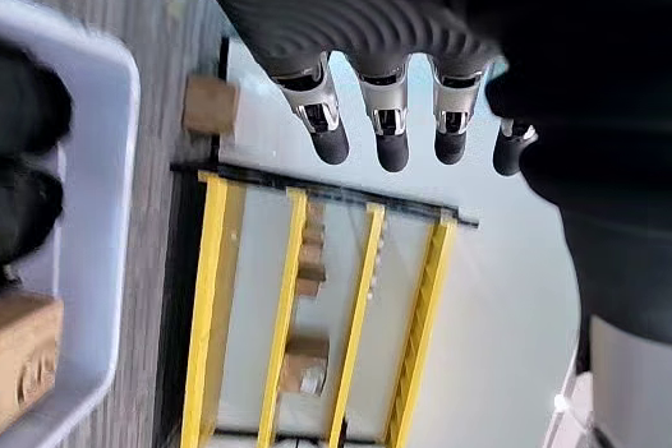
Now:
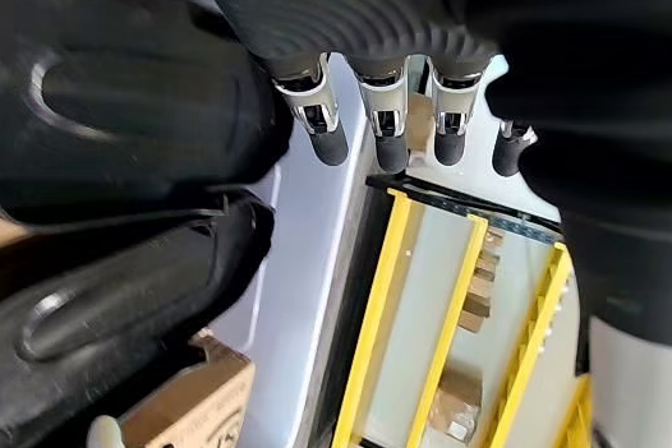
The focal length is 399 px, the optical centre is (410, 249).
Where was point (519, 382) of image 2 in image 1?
[354, 327]
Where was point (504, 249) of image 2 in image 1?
[327, 218]
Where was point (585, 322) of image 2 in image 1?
on the gripper
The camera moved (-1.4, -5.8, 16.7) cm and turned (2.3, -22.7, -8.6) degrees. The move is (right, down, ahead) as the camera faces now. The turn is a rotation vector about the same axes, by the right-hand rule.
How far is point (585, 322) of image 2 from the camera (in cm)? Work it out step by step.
In image 1: it moves with the camera, so can't triangulate
Estimated depth ≈ 8.5 cm
